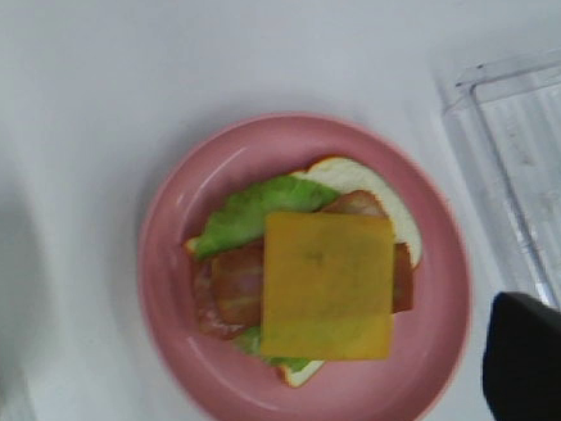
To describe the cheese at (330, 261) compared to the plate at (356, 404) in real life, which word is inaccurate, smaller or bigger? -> bigger
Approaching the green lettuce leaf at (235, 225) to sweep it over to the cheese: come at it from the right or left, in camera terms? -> left
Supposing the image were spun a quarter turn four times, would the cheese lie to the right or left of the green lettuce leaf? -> right
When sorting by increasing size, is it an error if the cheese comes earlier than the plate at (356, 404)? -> no
